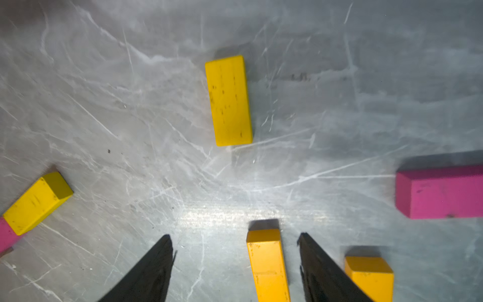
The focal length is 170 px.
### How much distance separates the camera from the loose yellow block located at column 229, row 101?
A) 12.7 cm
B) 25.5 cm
A

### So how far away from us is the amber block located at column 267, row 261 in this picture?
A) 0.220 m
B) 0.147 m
B

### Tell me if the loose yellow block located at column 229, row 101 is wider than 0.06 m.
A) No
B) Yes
A

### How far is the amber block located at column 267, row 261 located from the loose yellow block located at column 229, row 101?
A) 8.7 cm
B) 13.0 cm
B

